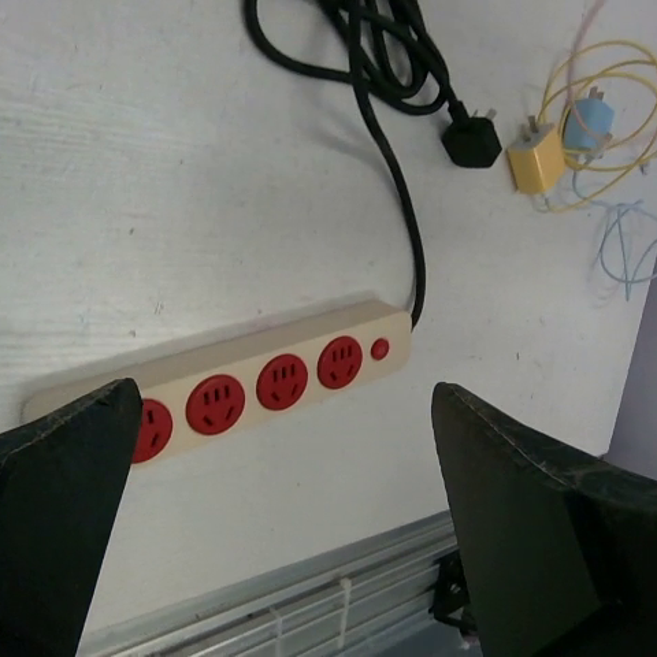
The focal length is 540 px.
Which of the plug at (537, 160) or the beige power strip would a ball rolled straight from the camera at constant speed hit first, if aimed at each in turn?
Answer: the beige power strip
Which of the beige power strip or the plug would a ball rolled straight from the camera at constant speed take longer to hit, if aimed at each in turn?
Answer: the plug
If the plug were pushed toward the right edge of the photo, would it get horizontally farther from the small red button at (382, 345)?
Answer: yes
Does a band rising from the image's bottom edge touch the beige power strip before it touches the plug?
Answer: yes
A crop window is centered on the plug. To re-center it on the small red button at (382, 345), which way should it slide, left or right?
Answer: left
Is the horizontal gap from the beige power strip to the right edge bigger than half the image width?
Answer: yes
